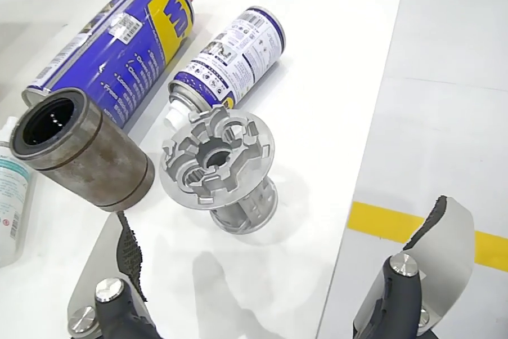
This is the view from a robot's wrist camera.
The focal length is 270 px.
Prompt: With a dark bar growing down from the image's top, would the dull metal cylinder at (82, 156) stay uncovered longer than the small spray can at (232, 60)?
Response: Yes.

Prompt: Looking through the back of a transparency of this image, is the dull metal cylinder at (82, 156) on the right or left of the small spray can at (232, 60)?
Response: Right.

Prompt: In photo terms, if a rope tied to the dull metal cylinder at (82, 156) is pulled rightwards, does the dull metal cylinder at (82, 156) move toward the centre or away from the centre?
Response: Toward the centre.

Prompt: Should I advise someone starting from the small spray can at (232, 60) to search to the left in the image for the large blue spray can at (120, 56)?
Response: Yes.

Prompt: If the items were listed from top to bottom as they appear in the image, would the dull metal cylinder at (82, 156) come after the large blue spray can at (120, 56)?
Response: Yes.

